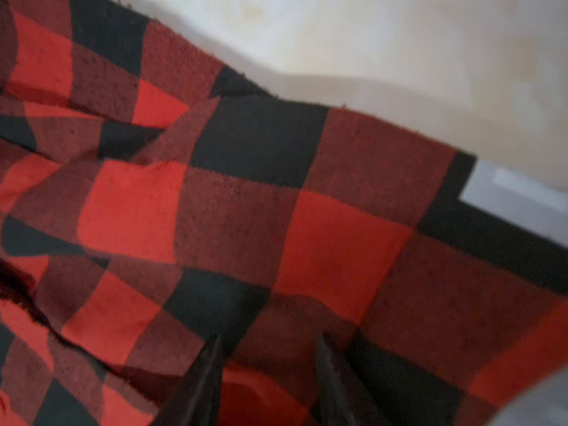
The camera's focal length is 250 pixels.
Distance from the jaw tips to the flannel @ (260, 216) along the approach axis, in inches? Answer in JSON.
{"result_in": 0.9}

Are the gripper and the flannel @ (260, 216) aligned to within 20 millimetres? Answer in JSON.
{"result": false}

